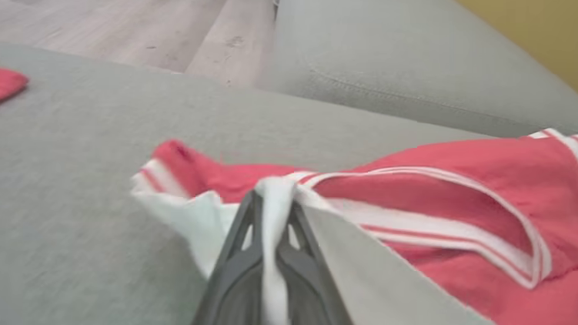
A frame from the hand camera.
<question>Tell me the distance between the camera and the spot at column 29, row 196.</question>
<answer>Approx. 18.3 cm</answer>
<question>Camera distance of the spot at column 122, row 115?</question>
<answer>Approx. 26.1 cm</answer>
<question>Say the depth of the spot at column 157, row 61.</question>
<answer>Approx. 118.7 cm</answer>
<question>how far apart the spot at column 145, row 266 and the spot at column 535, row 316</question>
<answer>Approx. 18.5 cm</answer>
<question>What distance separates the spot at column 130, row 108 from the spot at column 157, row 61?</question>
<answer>Approx. 100.4 cm</answer>
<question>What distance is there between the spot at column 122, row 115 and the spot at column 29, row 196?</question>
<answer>Approx. 9.4 cm</answer>
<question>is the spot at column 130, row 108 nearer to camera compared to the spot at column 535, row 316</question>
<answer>No</answer>
